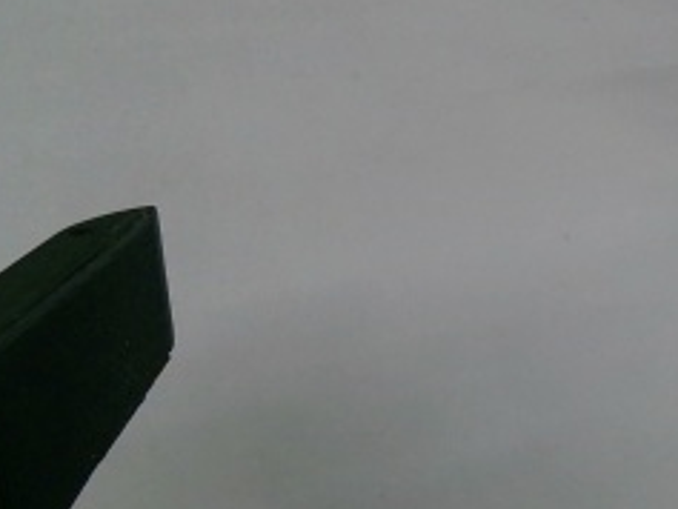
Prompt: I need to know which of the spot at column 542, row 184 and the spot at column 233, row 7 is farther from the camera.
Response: The spot at column 233, row 7

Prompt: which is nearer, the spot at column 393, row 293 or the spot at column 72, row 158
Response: The spot at column 393, row 293

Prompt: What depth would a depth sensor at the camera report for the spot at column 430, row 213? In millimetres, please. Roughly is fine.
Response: Roughly 207mm

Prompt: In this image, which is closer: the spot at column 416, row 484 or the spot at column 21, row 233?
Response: The spot at column 416, row 484

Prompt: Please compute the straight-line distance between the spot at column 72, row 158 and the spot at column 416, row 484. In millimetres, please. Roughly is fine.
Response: Roughly 151mm

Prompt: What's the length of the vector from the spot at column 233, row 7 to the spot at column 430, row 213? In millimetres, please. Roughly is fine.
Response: Roughly 136mm

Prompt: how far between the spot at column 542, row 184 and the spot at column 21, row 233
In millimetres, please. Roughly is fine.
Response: Roughly 168mm

